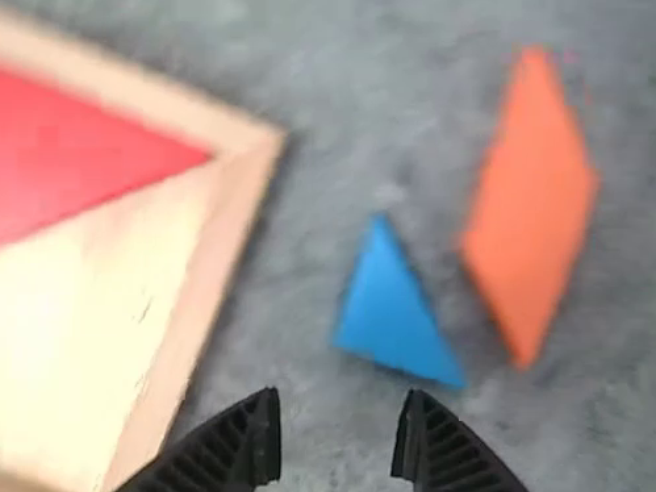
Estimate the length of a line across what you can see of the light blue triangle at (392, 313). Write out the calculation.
Actual span: about 2.5 cm
Edges: (333, 342), (425, 298)
Apparent span = sqrt((425 - 333)^2 + (342 - 298)^2) = 102 px
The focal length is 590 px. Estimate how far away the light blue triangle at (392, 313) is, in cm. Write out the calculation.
Depth = focal length * actual span / apparent span = 590 * 2.5 / 102 = 14.5 cm
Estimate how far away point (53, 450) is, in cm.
15.5
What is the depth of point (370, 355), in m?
0.145
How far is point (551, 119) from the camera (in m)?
0.135
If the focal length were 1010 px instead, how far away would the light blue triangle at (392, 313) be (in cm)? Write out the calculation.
Depth = focal length * actual span / apparent span = 1010 * 2.5 / 102 = 24.8 cm
